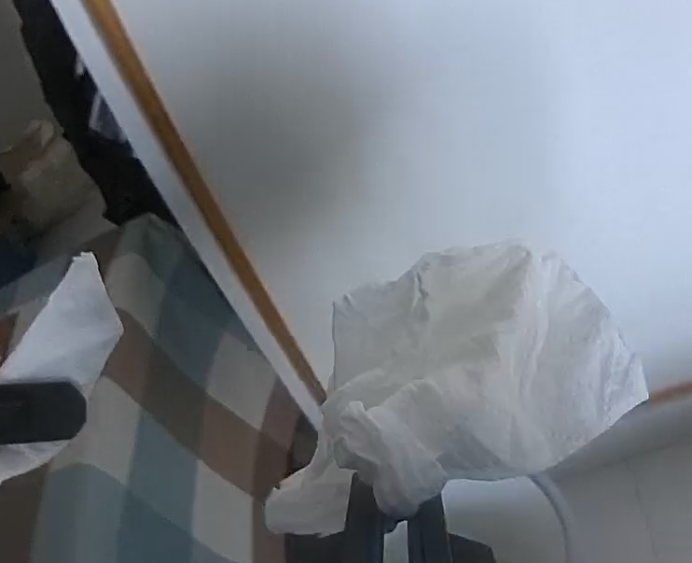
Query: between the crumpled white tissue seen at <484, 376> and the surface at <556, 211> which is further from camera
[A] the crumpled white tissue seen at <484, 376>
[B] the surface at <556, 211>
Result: [B]
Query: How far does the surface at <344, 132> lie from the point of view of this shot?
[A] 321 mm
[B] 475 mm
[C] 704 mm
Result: [A]
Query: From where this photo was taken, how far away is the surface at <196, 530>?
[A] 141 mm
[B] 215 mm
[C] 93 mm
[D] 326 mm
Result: [D]
